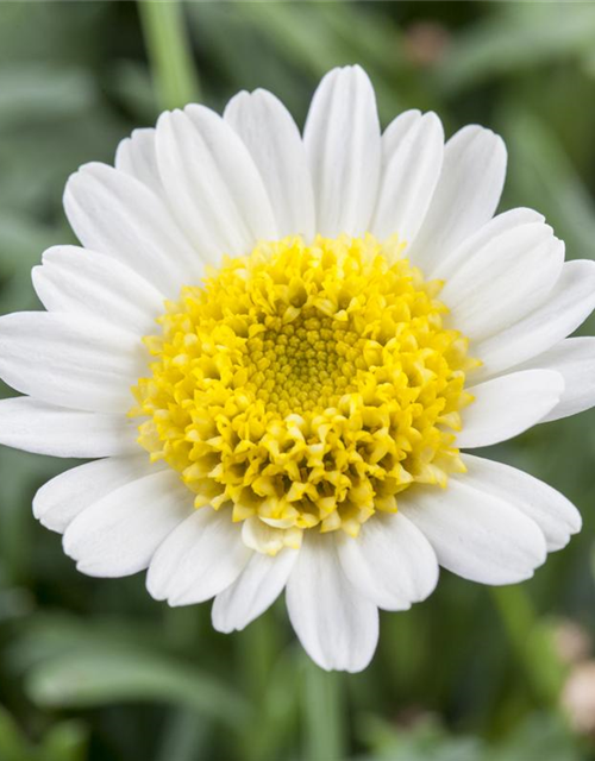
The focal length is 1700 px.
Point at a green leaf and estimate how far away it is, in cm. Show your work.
Pixel: (131, 683)
Edge pixels: (31, 673), (245, 704)
Apparent size = √((245 - 31)² + (704 - 673)²) = 216 px
Actual size ≈ 1.7 cm
Distance from the camera = focal length · actual size / apparent size = 1700 · 1.7 / 216 = 13.4 cm
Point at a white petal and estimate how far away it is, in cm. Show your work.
Pixel: (344, 151)
Edge pixels: (344, 68), (344, 232)
Apparent size = 232 - 68 = 164 px
Actual size ≈ 1.0 cm
Distance from the camera = focal length · actual size / apparent size = 1700 · 1.0 / 164 = 10.4 cm
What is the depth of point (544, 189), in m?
0.138
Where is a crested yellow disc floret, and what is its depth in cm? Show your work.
Pixel: (307, 385)
Edge pixels: (133, 414), (464, 354)
Apparent size = √((464 - 133)² + (414 - 354)²) = 336 px
Actual size ≈ 2.1 cm
Distance from the camera = focal length · actual size / apparent size = 1700 · 2.1 / 336 = 10.6 cm
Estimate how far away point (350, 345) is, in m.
0.106
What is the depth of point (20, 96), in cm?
15.0
